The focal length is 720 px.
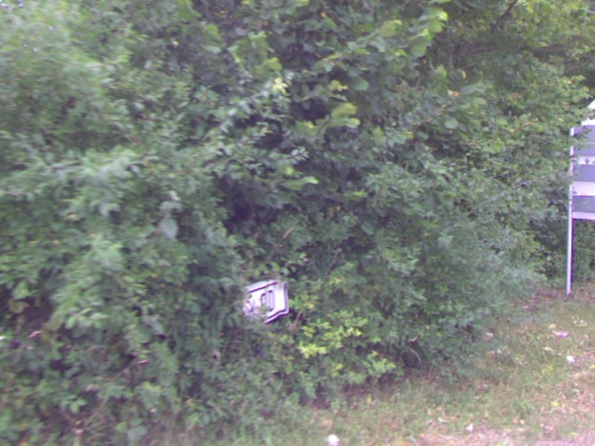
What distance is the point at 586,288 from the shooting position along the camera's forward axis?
34.3 feet

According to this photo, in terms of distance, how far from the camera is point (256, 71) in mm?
3738

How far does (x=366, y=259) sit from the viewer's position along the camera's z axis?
4.82 metres

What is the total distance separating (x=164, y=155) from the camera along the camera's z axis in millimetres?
3387

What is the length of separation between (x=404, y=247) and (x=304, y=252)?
72 cm

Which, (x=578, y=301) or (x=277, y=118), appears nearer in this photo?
(x=277, y=118)

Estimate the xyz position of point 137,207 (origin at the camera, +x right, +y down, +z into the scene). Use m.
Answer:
(-0.75, -0.07, 3.29)

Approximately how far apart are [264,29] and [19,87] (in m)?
1.56

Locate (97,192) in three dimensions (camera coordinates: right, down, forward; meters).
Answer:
(-0.77, -0.11, 2.69)

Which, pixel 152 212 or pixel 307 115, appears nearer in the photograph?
pixel 152 212

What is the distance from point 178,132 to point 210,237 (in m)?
0.67

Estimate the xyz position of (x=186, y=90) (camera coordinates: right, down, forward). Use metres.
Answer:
(-0.59, -0.68, 3.75)

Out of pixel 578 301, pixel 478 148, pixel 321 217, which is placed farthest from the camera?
pixel 578 301

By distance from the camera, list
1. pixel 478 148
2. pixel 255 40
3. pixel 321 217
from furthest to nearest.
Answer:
pixel 478 148
pixel 321 217
pixel 255 40

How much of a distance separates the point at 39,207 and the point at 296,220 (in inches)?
62.2

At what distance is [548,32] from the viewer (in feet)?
22.6

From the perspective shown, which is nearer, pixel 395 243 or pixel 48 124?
pixel 48 124

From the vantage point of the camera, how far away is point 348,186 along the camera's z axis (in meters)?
4.76

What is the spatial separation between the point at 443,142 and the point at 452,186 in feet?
1.55

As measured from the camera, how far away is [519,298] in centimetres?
940

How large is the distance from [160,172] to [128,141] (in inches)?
9.7

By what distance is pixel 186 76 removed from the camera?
383cm

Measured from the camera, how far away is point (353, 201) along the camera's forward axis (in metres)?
4.84
